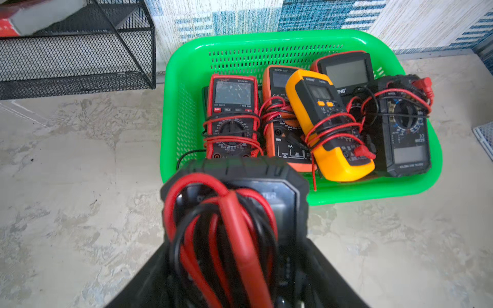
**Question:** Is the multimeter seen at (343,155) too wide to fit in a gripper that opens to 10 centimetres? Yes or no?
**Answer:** No

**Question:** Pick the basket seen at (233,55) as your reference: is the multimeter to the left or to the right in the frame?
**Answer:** Right

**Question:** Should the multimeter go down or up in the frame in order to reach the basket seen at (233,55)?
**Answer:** Up

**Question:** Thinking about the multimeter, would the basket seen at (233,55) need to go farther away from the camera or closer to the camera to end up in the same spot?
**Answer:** Closer

